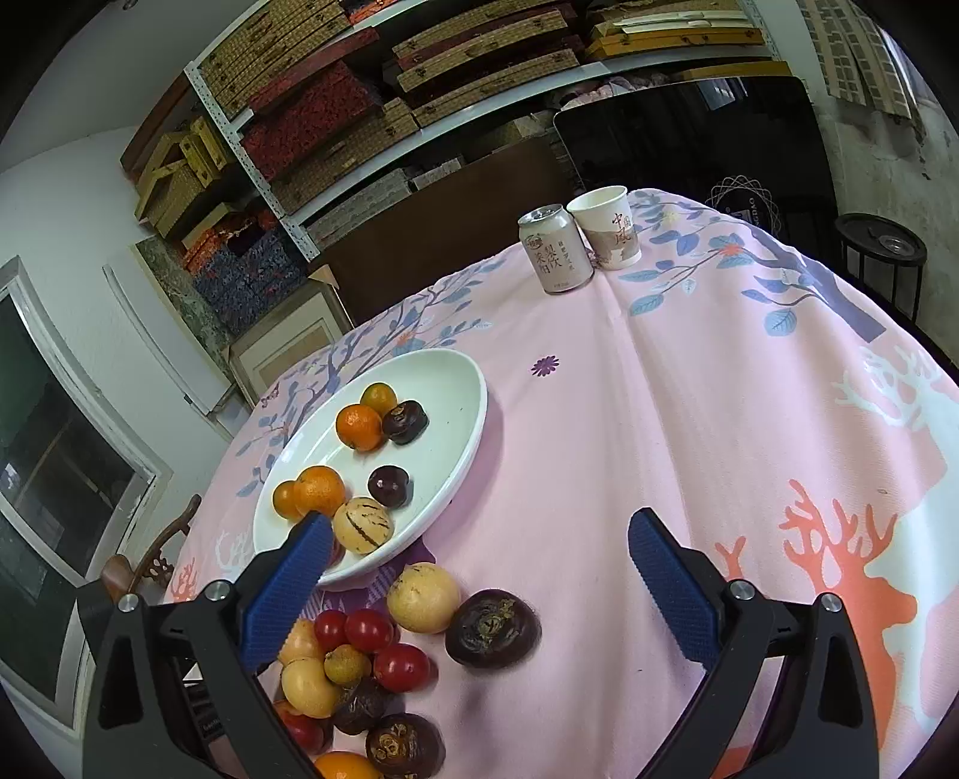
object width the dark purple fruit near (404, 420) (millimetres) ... 38
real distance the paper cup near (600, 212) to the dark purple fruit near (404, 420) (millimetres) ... 285
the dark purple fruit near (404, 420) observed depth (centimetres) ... 30.7
